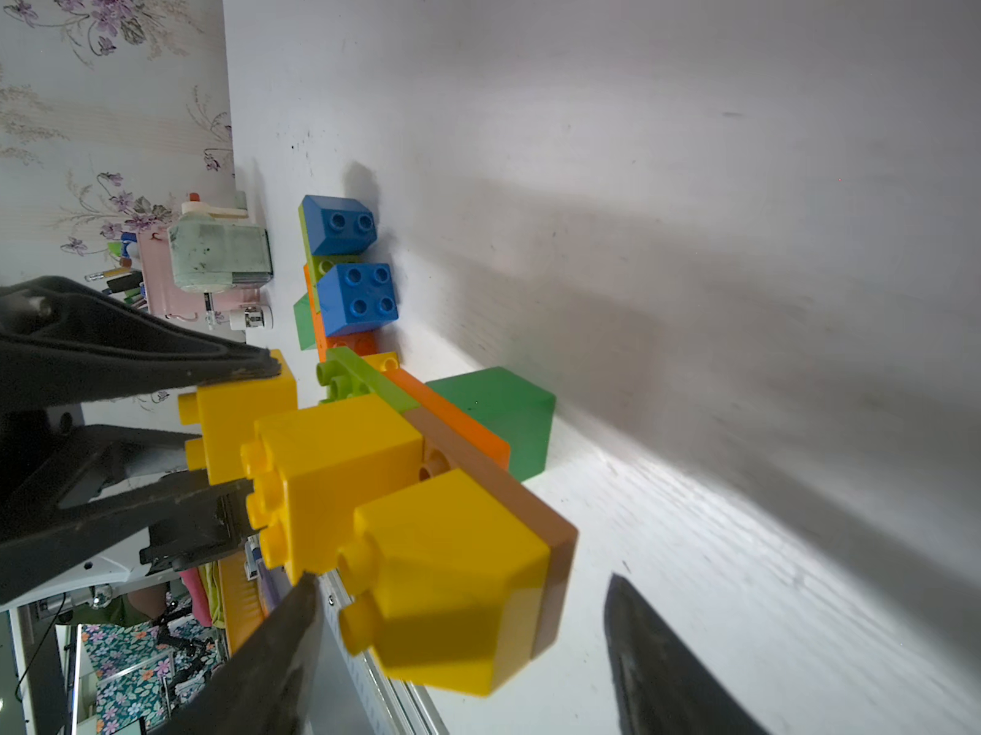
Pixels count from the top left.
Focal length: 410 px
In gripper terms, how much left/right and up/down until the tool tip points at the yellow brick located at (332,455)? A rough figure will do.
That's 3 cm left and 2 cm up.

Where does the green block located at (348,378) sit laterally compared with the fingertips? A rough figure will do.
Looks like 4 cm left.

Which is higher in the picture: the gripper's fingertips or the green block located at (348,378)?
In the picture, the green block located at (348,378) appears higher than the gripper's fingertips.

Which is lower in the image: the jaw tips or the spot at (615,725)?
In the image, the spot at (615,725) appears lower than the jaw tips.

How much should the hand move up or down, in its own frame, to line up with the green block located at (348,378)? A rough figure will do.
Go 2 cm up.

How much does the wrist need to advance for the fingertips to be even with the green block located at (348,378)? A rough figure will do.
7 cm.

